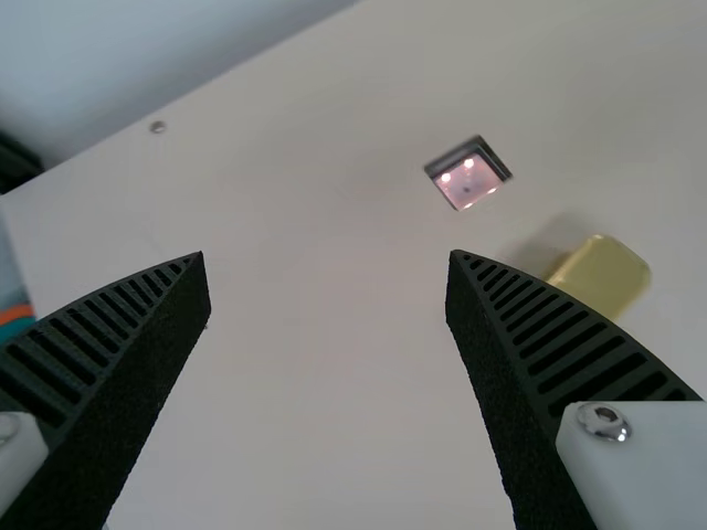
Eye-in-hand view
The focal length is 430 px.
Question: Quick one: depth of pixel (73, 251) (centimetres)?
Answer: Depth: 40.0 cm.

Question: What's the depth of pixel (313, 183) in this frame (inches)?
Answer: Roughly 15.7 in.

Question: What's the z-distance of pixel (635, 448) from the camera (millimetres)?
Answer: Depth: 62 mm.

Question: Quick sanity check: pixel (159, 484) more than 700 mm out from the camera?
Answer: No

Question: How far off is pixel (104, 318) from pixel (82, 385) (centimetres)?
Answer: Close to 2.2 cm.

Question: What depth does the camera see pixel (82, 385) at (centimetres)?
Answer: The depth is 7.8 cm.

